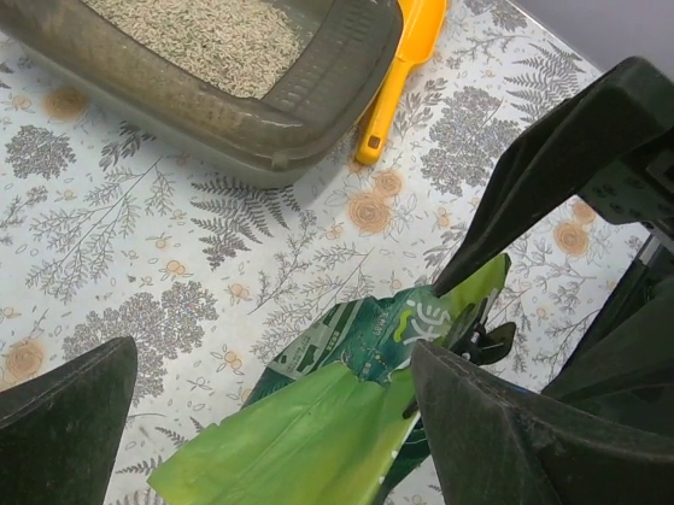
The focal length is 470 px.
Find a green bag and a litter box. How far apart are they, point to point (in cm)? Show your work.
Green bag: pixel (283, 485), depth ≈ 22.4 cm
Litter box: pixel (265, 141), depth ≈ 37.8 cm
Gap in the image plane ≈ 21.3 cm
Depth gap = 37.8 - 22.4 = 15.4 cm
Distance = √(gap in the image plane² + depth gap²) = √(21.3² + 15.4²) = 26.3 cm
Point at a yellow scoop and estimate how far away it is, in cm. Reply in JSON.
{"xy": [412, 53], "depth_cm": 48.3}
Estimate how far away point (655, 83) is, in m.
0.129
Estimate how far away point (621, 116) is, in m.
0.135
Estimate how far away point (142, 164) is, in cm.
44.8
